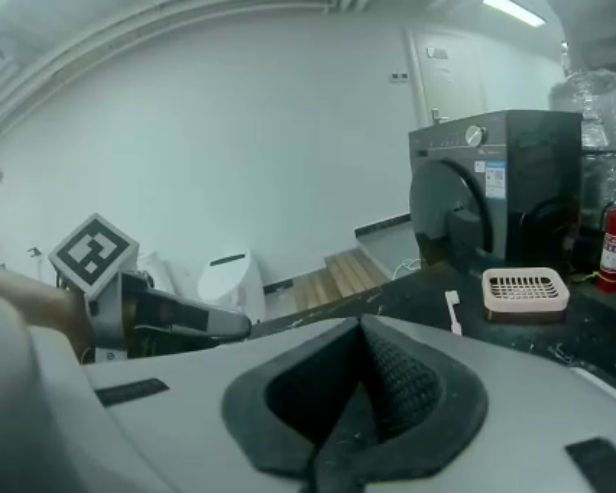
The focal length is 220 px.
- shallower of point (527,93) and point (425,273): point (425,273)
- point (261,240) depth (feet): 6.5
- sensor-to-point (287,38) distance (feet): 4.7
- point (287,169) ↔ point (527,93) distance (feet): 11.5
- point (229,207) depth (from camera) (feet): 6.1
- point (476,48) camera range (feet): 4.7
